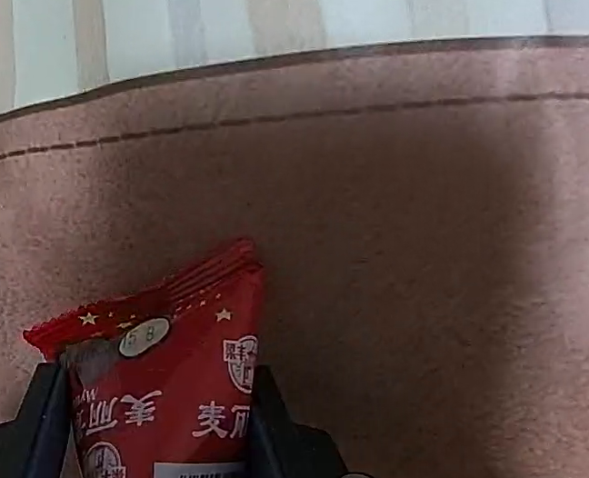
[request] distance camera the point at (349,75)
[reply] 10.6cm
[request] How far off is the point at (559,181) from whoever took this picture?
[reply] 10.2cm
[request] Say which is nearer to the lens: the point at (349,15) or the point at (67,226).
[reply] The point at (349,15)
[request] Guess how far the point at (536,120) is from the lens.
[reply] 10.1cm
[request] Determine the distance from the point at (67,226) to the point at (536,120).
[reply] 10.6cm
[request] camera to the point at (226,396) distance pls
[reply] 9.6cm
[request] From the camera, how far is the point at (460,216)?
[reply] 10.8cm
